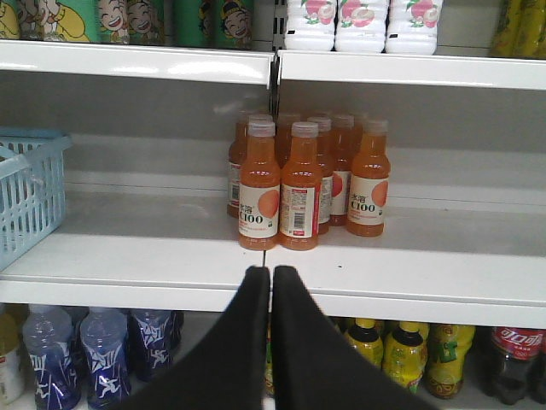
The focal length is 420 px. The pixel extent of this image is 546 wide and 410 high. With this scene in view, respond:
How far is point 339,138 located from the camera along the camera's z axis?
73.6 cm

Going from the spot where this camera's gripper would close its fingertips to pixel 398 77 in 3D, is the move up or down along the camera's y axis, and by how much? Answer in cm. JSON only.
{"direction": "up", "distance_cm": 15.4}

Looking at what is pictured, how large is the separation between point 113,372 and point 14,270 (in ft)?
0.779

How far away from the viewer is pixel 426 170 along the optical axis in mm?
861

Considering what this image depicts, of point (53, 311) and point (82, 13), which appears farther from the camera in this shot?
point (53, 311)

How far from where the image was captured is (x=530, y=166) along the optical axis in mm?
849

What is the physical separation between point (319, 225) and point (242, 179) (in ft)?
0.528

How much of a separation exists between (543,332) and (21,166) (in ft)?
2.798

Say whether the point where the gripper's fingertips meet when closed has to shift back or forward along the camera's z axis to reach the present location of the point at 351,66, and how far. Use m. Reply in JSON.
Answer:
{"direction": "forward", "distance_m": 0.334}

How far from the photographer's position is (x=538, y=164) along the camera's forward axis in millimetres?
846

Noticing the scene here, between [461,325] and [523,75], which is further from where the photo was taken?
[461,325]

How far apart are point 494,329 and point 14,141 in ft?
2.870

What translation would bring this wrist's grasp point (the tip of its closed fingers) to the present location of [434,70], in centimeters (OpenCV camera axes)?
(17.3, -16.0, 33.3)

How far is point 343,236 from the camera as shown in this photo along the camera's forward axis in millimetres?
723

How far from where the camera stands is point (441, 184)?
868 mm

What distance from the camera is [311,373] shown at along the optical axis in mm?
68

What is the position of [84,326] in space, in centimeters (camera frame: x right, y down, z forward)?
(-29.3, 21.2, 67.5)

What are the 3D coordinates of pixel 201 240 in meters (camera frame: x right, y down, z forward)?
(-0.112, 0.078, 0.687)

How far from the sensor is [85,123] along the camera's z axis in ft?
2.762

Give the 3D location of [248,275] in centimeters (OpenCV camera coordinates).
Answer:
(-0.6, 2.1, 10.8)

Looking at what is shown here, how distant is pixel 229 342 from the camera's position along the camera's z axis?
7.8cm

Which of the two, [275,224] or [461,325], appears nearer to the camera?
[275,224]

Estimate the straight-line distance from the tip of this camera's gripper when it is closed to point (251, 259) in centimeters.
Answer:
52.1

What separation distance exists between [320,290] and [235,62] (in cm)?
30.6

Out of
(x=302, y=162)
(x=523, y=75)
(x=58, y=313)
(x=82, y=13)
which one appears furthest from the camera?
(x=58, y=313)

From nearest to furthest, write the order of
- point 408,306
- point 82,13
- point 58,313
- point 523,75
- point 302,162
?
point 523,75 → point 82,13 → point 408,306 → point 302,162 → point 58,313

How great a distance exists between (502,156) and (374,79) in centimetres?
52.2
